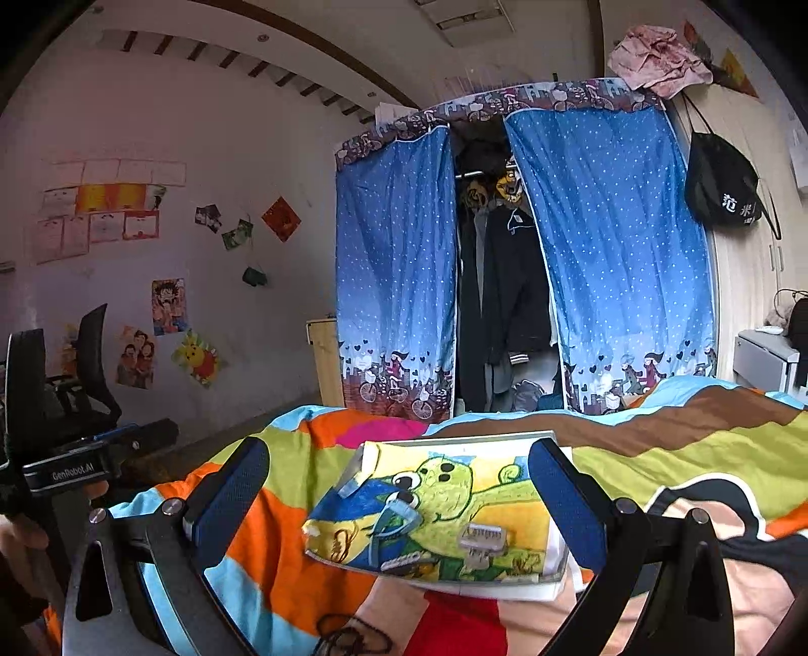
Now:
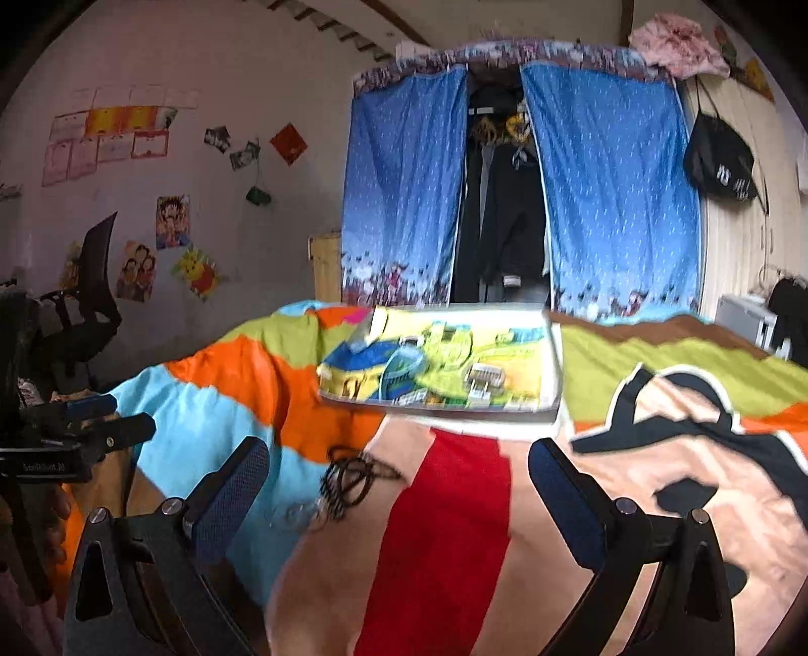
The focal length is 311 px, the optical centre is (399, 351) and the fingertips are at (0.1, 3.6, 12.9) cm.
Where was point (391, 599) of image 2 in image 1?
out of view
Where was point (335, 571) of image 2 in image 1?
out of view
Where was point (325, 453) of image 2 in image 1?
[314, 626]
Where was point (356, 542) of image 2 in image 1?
out of view
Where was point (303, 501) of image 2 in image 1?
out of view
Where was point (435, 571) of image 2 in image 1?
out of view
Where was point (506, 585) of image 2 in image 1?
out of view
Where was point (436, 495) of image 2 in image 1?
out of view
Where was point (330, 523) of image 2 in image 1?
out of view
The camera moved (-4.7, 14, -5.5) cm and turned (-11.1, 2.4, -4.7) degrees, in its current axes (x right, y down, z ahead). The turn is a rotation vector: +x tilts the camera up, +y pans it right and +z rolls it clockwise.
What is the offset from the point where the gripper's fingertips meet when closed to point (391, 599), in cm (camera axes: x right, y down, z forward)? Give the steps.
In image 1: out of view, so can't triangulate
Estimated depth ≈ 19.4 cm
Right of the camera ≈ -0.6 cm
Down from the camera ≈ 20.3 cm
Offset = (right, down, depth) - fingertips = (-0.6, 20.3, 19.4) - (0.1, 3.6, 12.9) = (-0.7, 16.7, 6.5) cm
Is that point where the fingertips would close? no
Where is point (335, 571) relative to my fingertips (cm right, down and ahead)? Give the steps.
In image 1: out of view, so can't triangulate
Estimated depth ≈ 21.7 cm
Right of the camera ≈ -5.6 cm
Down from the camera ≈ 19.2 cm
Offset = (right, down, depth) - fingertips = (-5.6, 19.2, 21.7) - (0.1, 3.6, 12.9) = (-5.7, 15.6, 8.8) cm
Is that point where the fingertips would close? no
